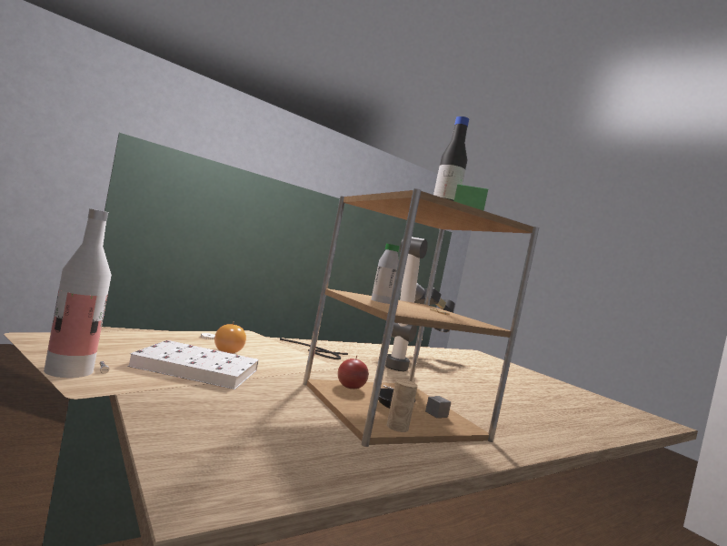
The bottle seen at (80, 305) sits 0.749m from the camera.
Of the spot at (388, 237) and the cube seen at (438, 407), the more distant from the viewpoint is the spot at (388, 237).
In this image, the depth of the book seen at (194, 363) is roughly 0.889m.
Checking the spot at (227, 348) against the spot at (394, 404), the one with less depth is the spot at (394, 404).
The direct distance between the book seen at (194, 363) and the bottle seen at (80, 305) works out to 0.242m.
Depth-wise, the spot at (332, 352) exceeds the spot at (95, 247) by 0.575m.
